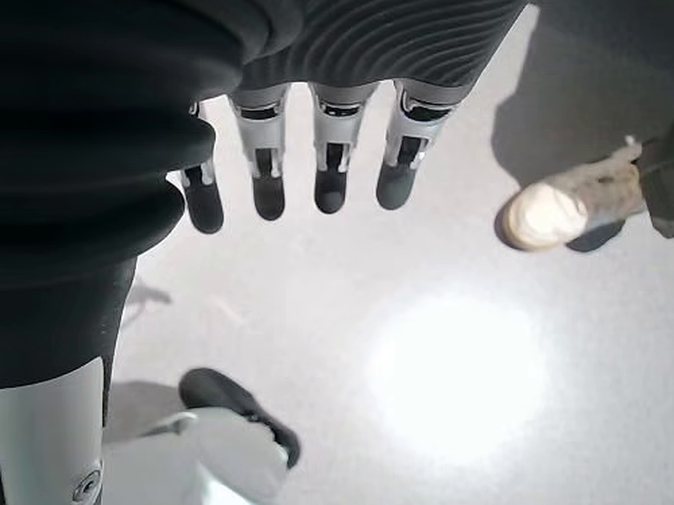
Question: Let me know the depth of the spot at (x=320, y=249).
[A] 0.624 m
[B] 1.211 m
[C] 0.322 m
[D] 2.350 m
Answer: A

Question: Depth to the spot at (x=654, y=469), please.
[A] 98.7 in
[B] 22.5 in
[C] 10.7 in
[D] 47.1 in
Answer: B

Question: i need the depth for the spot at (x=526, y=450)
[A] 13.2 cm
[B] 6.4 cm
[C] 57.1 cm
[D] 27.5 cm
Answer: C

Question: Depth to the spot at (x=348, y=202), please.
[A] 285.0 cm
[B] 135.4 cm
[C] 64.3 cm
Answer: C

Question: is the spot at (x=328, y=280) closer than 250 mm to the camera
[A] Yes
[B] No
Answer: B

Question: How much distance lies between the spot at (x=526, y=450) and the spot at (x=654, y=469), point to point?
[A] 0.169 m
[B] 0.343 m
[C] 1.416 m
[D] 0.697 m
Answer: A

